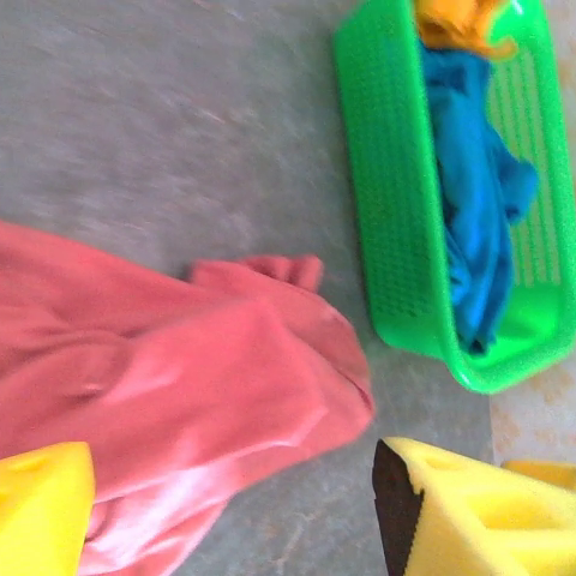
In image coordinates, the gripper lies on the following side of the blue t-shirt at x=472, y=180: left.
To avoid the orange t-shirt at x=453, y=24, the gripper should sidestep left.
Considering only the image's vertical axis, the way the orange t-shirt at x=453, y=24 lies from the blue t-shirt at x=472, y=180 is up.
